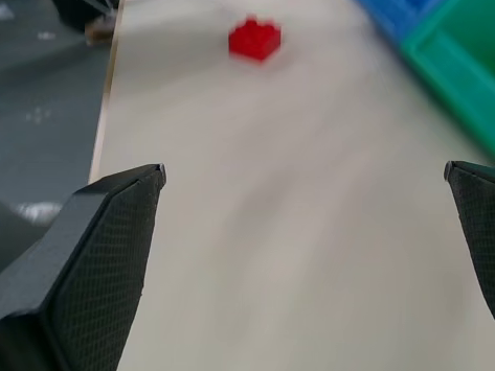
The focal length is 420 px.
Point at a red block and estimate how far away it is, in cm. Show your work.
Pixel: (255, 41)
Endpoints: (233, 31), (278, 46)
Span in the image = sqrt((278 - 233)^2 + (46 - 31)^2) = 47 px
Physical span ≈ 3.7 cm
Distance = focal length * physical span / span in the image = 420 * 3.7 / 47 = 33.1 cm
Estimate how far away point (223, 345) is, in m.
0.156
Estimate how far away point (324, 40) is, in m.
0.350
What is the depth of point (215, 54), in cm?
32.5
